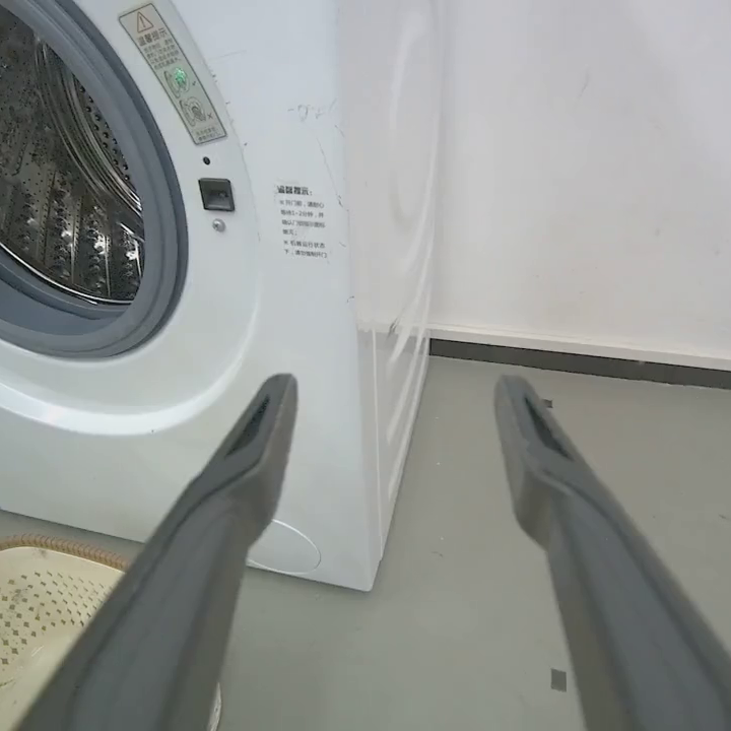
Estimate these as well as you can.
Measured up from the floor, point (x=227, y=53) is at 57 centimeters.
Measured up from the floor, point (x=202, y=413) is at 29 centimeters.
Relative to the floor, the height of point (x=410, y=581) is 0 centimeters.
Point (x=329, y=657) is 0 centimeters above the floor.
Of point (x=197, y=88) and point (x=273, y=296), point (x=273, y=296) is lower.
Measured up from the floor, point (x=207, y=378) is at 32 centimeters.
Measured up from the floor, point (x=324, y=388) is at 34 centimeters.
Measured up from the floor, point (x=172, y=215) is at 46 centimeters.
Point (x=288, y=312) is 41 centimeters above the floor.
